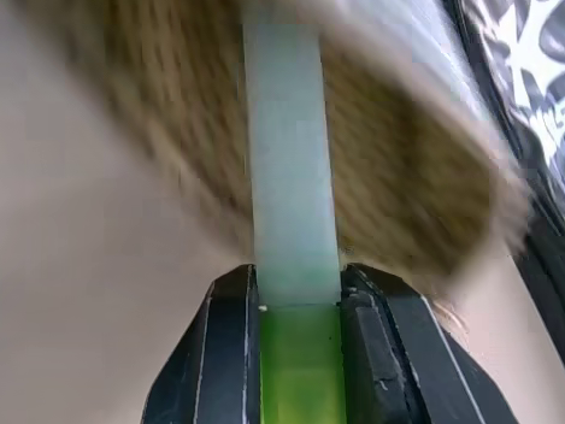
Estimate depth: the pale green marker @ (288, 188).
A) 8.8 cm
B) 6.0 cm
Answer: A) 8.8 cm
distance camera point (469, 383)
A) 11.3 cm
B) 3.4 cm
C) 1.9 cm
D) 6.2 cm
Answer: D) 6.2 cm
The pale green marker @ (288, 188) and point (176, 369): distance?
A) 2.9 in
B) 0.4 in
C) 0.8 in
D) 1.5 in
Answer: D) 1.5 in
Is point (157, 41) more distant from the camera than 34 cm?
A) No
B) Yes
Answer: A) No
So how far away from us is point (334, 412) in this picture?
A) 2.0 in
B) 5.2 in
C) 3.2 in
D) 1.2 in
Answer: C) 3.2 in
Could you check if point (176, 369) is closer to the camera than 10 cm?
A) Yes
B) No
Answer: A) Yes
